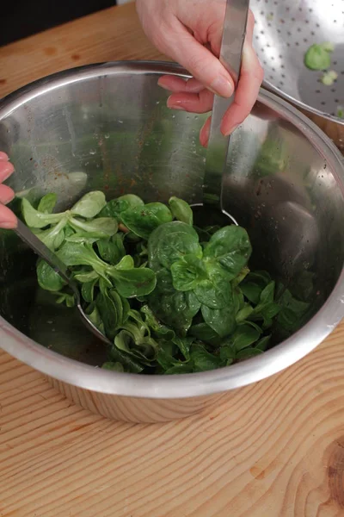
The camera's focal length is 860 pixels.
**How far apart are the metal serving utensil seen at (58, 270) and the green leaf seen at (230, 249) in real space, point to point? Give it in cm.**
about 13.8 cm

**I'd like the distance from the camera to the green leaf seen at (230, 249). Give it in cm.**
about 69.3 cm

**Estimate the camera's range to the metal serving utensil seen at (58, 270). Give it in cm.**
about 68.8 cm

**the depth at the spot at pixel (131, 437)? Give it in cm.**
about 66.6 cm

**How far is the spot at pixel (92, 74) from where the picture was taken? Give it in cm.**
about 69.4 cm

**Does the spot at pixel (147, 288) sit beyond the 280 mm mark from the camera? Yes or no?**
yes

